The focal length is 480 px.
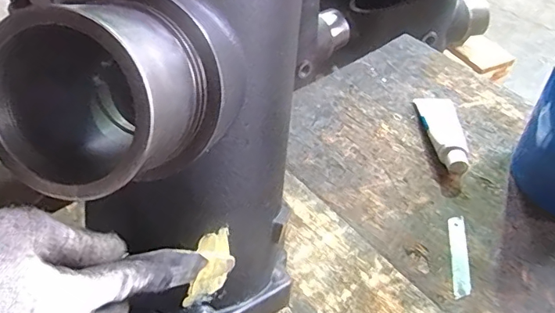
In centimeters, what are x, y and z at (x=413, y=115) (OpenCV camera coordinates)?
(19.3, -5.9, 67.8)

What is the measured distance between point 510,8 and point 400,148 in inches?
57.56

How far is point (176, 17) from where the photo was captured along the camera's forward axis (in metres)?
0.28

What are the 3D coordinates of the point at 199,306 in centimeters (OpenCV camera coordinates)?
(-5.9, 11.4, 38.1)

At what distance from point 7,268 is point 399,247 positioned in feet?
1.28

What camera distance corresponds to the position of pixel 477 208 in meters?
0.56

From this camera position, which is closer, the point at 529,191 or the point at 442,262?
the point at 442,262

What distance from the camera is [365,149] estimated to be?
0.64 m

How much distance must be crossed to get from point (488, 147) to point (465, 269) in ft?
0.64

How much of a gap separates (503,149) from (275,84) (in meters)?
0.40

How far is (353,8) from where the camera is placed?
109.8cm

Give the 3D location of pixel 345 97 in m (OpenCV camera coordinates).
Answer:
(0.103, -0.089, 0.717)

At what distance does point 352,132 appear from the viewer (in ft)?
2.17

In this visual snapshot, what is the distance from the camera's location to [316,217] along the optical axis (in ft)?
1.86

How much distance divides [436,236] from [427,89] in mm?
264

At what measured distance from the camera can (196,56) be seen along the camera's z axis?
0.925 feet

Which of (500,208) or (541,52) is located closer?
(500,208)

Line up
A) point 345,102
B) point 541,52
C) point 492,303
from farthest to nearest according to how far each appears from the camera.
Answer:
point 541,52, point 345,102, point 492,303

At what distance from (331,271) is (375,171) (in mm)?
154

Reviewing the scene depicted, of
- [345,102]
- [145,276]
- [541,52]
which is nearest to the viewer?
[145,276]

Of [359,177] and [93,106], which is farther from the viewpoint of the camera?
[359,177]

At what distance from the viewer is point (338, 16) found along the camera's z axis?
1.11 meters

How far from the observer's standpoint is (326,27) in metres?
1.12
